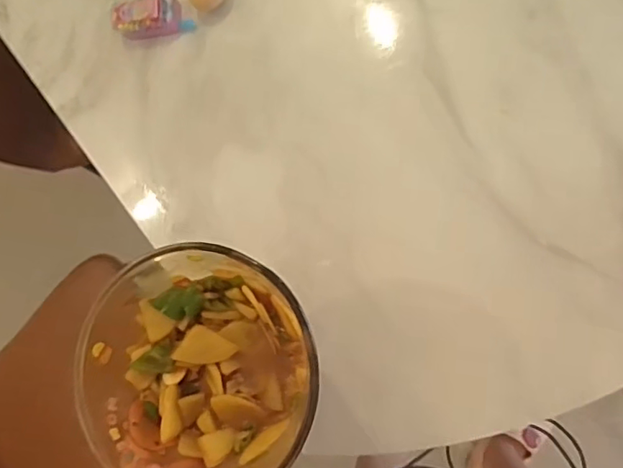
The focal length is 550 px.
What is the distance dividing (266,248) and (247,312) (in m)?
0.151

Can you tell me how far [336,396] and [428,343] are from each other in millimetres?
109

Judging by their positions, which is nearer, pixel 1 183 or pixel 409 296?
pixel 409 296

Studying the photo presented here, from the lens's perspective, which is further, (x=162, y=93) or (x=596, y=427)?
(x=596, y=427)

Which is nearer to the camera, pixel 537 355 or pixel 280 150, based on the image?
pixel 537 355

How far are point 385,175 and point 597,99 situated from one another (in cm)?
21.6

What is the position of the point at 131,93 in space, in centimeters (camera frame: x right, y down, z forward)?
(-21.3, -16.8, 64.7)

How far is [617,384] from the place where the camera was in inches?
20.06

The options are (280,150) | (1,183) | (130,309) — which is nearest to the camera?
(130,309)

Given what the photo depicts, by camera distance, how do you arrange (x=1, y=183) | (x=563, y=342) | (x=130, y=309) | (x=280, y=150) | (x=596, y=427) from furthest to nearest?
(x=1, y=183) > (x=596, y=427) > (x=280, y=150) > (x=563, y=342) > (x=130, y=309)

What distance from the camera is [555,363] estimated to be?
53.2cm

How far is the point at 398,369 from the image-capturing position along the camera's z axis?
1.858 ft

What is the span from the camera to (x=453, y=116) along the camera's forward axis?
1.839 feet

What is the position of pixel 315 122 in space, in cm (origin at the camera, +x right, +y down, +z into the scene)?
(0.5, -12.2, 59.2)

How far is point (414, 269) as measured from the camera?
0.572 meters

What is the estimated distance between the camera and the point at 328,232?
0.586 m

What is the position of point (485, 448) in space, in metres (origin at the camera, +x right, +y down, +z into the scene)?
(0.383, 0.469, 1.214)

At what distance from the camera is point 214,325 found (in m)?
0.447

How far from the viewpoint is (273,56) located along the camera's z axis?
60.8 cm

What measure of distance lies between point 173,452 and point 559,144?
1.466 ft

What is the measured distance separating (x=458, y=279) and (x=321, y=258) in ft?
0.467

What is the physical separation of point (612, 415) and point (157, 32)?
3.783ft

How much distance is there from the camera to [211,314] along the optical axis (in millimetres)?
447
